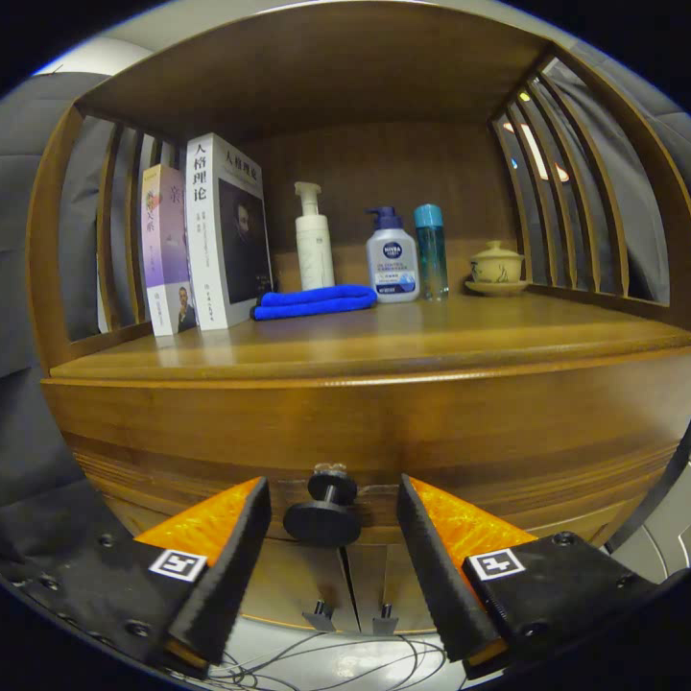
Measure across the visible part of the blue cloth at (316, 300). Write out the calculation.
Physical size: about 13.2 cm
Edge pixels: (254, 307), (376, 294)
Size in the image = sqrt((376 - 254)^2 + (307 - 294)^2) = 123 px
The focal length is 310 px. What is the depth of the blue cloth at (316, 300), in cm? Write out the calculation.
Distance = focal length * physical size / size in the image = 310 * 13.2 / 123 = 33.3 cm
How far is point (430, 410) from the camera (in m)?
0.14
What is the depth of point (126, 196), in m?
0.28
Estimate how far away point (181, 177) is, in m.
0.29
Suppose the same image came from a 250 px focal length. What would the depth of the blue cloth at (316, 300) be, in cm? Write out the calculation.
Distance = focal length * physical size / size in the image = 250 * 13.2 / 123 = 26.8 cm
